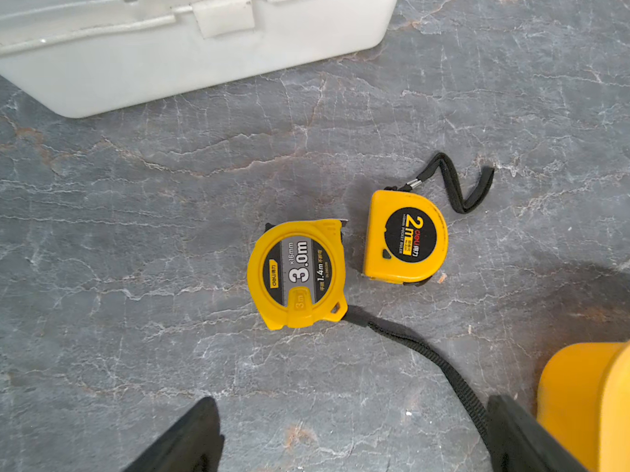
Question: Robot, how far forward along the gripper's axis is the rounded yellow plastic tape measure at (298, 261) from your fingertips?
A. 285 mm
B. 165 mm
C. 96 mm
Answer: C

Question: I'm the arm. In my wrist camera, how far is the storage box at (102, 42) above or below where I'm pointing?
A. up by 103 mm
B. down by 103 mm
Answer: A

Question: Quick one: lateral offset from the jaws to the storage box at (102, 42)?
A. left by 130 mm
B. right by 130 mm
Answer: A

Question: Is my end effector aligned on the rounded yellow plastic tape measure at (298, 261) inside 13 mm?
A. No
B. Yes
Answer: A

